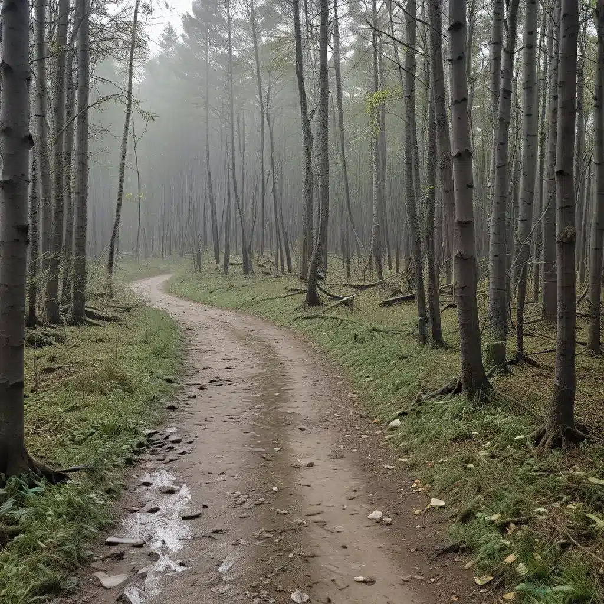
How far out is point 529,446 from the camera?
4.10 metres

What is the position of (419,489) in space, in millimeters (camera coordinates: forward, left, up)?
(4371, -1060, -1695)

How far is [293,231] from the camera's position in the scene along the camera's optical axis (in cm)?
3406

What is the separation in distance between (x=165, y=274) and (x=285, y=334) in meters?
22.6

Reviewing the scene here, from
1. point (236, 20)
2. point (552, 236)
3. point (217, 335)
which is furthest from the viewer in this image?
point (236, 20)

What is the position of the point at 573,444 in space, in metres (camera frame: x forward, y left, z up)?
(3.95, -2.22, -1.16)

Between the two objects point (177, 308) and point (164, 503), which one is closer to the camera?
point (164, 503)

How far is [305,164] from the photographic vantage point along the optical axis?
540 inches

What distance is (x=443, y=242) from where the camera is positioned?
18312 millimetres

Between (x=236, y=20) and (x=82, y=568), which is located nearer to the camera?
(x=82, y=568)

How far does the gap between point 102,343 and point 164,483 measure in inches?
206

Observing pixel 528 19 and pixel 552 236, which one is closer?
pixel 528 19

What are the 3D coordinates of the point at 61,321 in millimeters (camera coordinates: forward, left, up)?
(9977, 4977, -408)

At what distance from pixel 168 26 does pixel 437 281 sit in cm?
3068

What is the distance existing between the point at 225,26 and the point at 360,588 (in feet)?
84.9

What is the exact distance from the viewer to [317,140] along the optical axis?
18797 millimetres

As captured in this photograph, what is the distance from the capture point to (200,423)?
19.6 feet

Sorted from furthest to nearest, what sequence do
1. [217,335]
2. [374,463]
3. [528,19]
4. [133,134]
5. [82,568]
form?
1. [133,134]
2. [217,335]
3. [528,19]
4. [374,463]
5. [82,568]

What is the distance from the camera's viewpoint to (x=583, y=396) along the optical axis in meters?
5.30

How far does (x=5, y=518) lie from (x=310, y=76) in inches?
1017

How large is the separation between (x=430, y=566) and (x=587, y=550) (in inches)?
39.6

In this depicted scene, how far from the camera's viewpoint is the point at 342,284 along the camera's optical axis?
17.2m

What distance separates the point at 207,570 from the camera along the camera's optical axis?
323cm
